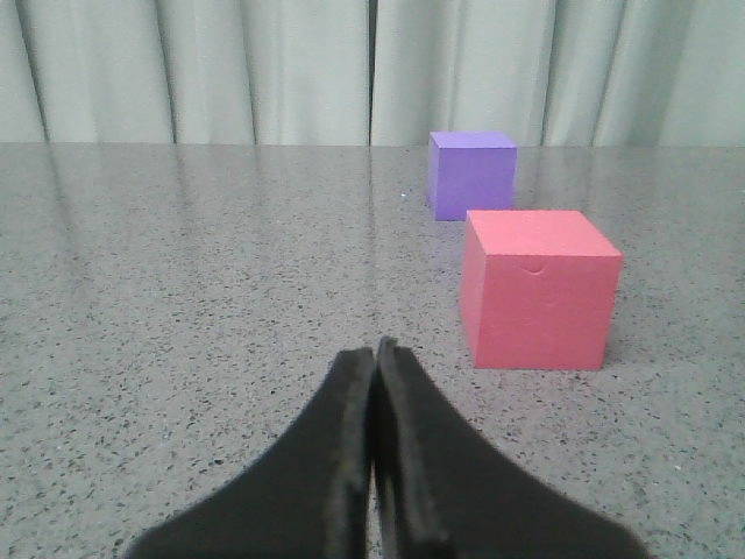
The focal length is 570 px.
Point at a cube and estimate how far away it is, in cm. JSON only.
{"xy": [539, 280], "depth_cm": 25.2}
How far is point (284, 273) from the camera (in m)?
0.37
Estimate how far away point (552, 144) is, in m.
0.71
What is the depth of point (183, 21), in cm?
64.9
